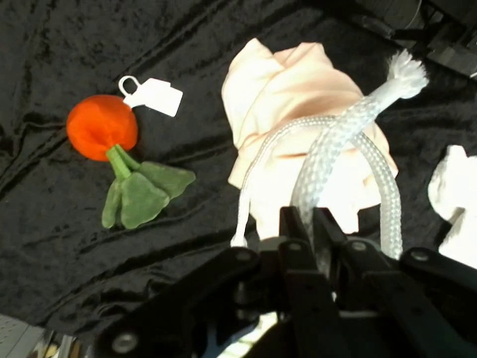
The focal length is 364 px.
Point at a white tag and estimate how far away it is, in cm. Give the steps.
Location: (161, 96)
Edges: (119, 87), (181, 101)
Size in pixels = √((181 − 119)² + (101 − 87)²) = 64 px
Actual size ≈ 7.5 cm
Depth = focal length × actual size / size in pixels = 364 × 7.5 / 64 = 42.7 cm
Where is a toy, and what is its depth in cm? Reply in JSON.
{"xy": [119, 163], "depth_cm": 42.1}
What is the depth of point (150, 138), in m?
0.482
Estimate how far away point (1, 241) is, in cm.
53.9
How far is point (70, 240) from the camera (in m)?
0.539
